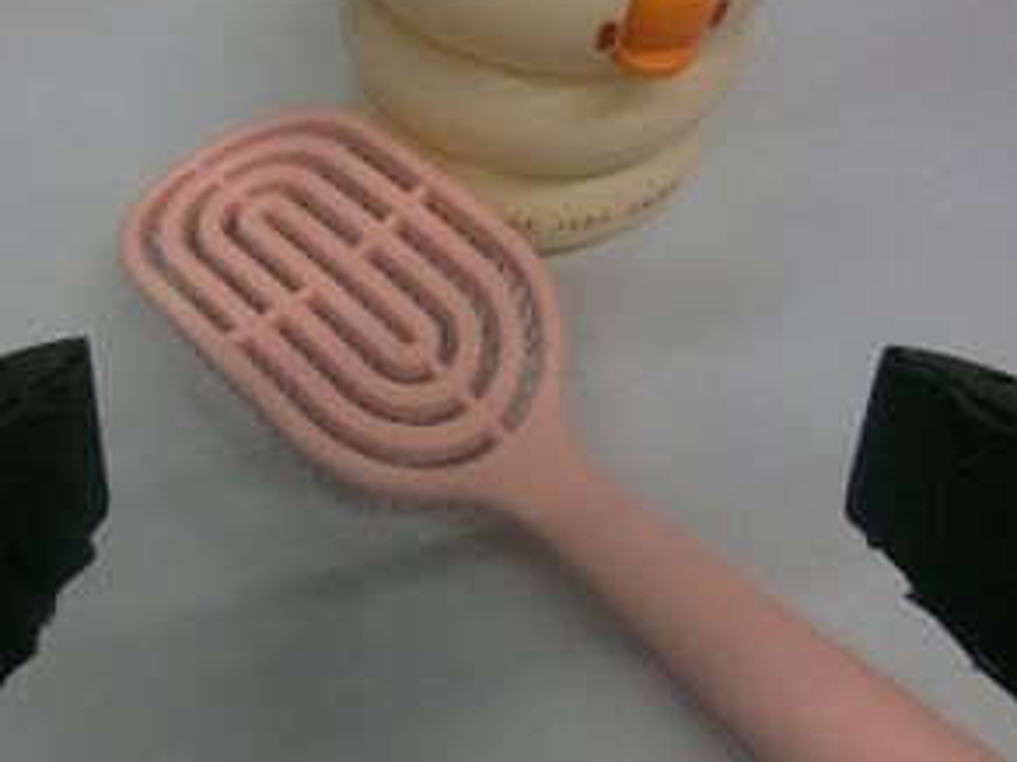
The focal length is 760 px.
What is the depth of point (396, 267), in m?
0.179
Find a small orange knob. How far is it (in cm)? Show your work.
Position in the image: (669, 8)
Edges: (630, 5), (703, 30)
Apparent span = sqrt((703 - 630)^2 + (30 - 5)^2) = 77 px
True span: about 1.5 cm
Depth = focal length * true span / apparent span = 760 * 1.5 / 77 = 14.8 cm
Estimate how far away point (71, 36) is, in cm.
26.2
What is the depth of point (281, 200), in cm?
18.9
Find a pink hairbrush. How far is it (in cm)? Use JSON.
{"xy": [351, 288], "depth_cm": 18.0}
